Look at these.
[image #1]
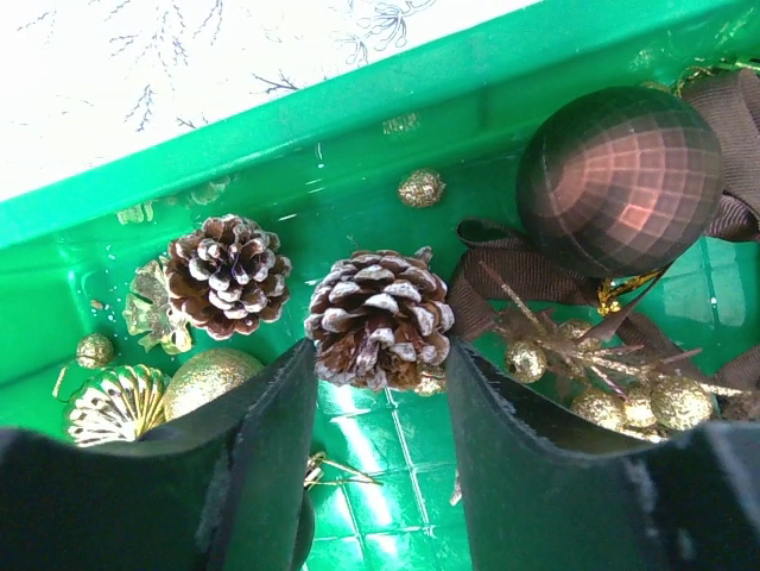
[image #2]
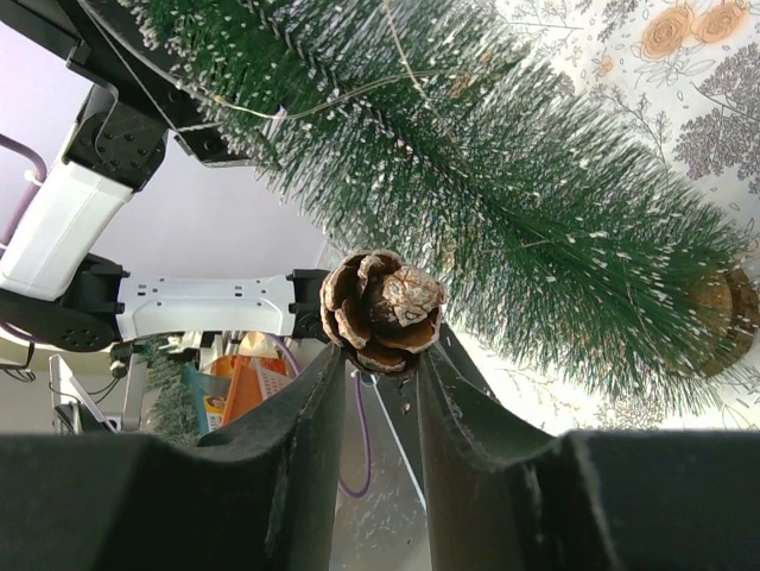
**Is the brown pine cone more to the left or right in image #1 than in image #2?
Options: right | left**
left

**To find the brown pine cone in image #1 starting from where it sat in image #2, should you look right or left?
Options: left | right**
left

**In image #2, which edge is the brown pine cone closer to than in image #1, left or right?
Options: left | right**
right

